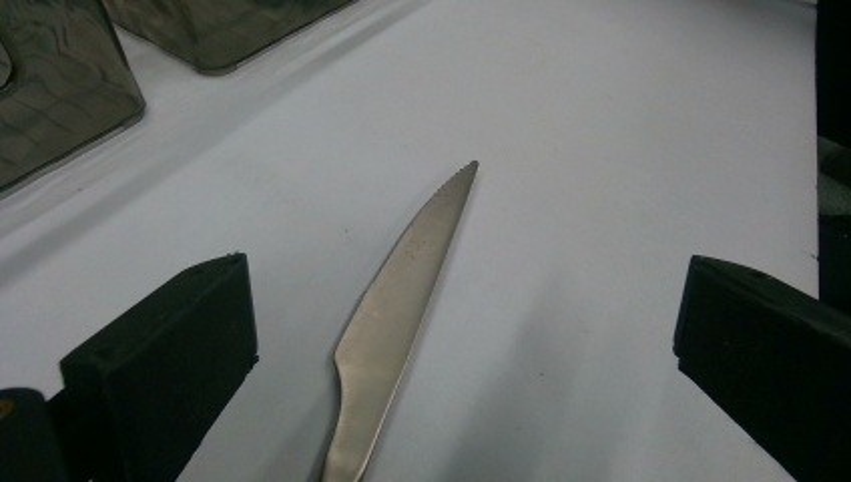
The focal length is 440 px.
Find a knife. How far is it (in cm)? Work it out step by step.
Pixel: (402, 310)
Endpoints: (355, 305), (417, 328)
Size in pixels = √((417 - 355)² + (328 - 305)²) = 66 px
True size ≈ 2.1 cm
Depth = focal length × true size / size in pixels = 440 × 2.1 / 66 = 14.0 cm
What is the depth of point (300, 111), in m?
0.189
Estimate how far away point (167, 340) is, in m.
0.064
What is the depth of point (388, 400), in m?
0.120
